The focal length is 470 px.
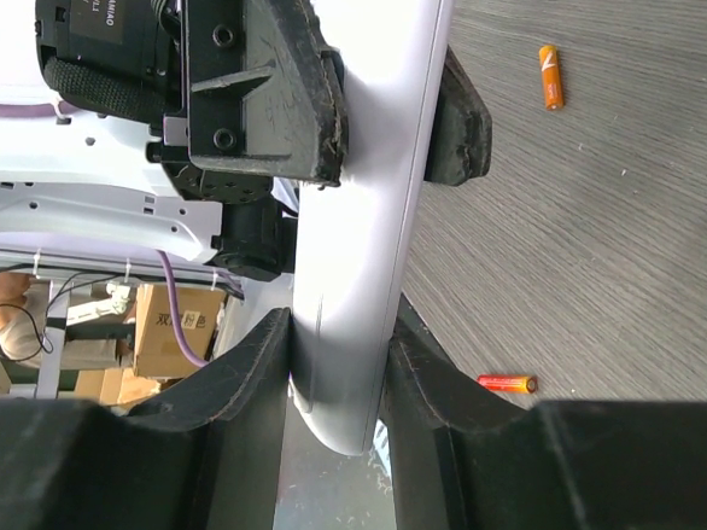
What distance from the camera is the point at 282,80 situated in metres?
0.097

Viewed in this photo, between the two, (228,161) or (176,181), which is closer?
(228,161)

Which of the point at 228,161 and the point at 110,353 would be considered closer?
the point at 228,161

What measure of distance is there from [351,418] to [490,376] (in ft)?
0.707

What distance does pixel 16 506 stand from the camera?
3.0 cm

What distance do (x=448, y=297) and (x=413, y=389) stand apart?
0.294m

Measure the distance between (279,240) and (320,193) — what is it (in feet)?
1.257

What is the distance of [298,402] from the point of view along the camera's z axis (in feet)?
0.439

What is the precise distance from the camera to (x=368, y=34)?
0.087 m

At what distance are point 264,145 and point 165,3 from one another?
0.415 feet

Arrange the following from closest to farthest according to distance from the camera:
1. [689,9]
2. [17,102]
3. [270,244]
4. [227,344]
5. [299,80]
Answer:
1. [299,80]
2. [689,9]
3. [17,102]
4. [270,244]
5. [227,344]

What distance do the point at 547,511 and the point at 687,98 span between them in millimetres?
267

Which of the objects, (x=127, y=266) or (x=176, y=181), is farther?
(x=127, y=266)

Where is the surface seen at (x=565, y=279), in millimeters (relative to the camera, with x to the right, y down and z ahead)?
(126, 9, 282)

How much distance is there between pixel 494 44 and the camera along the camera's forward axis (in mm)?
358

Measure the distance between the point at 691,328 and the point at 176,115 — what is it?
239 mm

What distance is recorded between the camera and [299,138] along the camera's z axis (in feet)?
0.294

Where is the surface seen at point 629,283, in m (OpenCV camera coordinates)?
(0.144, 0.009, 0.248)

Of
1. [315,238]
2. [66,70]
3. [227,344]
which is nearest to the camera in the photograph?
[315,238]

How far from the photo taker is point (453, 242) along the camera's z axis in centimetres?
37.5

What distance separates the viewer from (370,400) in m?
0.125

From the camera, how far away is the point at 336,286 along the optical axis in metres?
0.111

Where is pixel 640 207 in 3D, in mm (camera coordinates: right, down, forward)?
(150, -30, 247)
